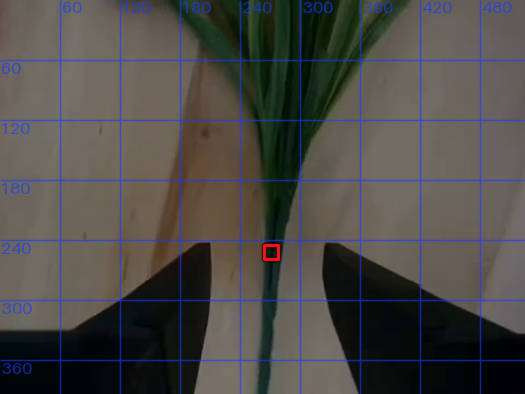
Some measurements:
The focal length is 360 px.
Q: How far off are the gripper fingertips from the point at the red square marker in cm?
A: approximately 3.2 centimetres
